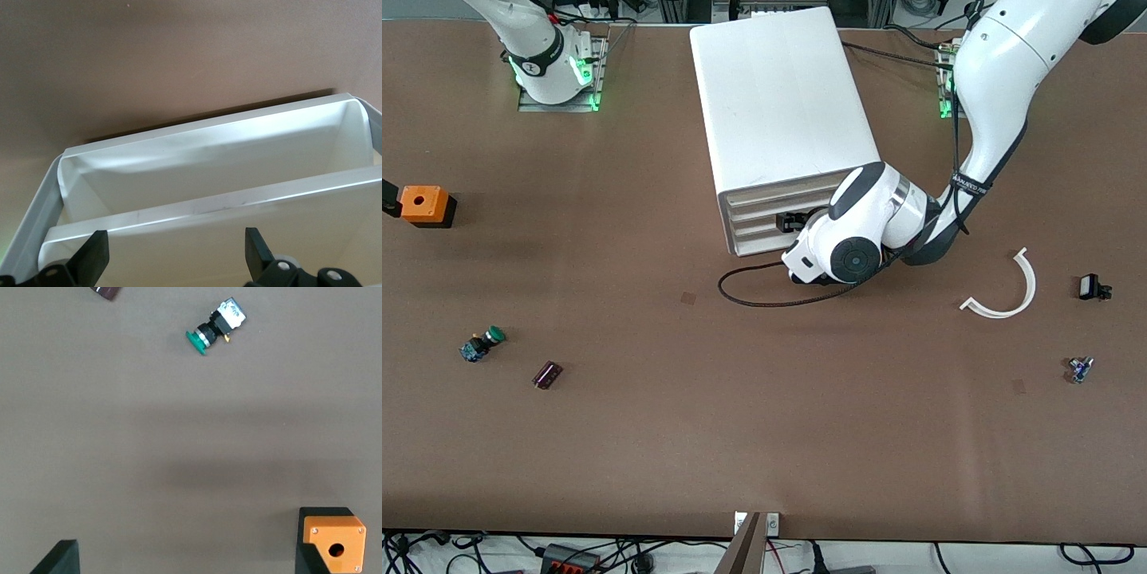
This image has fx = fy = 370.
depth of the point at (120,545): 58.2 cm.
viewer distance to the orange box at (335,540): 49.8 cm.
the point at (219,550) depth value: 57.7 cm.
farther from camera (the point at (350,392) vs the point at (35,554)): The point at (35,554).
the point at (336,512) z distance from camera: 53.9 cm.
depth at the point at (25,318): 50.9 cm.
